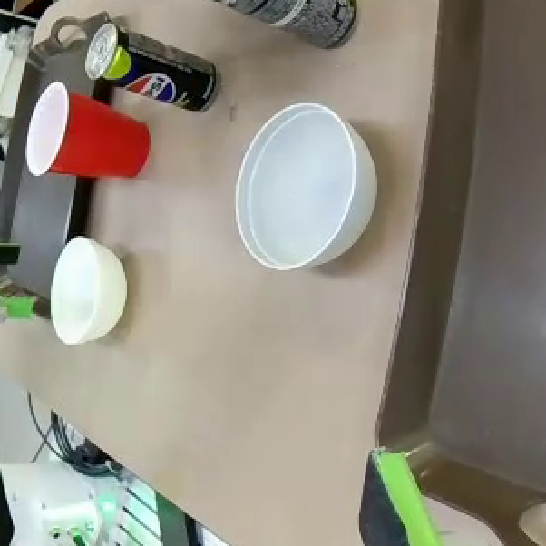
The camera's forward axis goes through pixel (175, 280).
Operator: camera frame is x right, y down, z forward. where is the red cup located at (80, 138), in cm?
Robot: [-9.1, -13.6, 61.4]
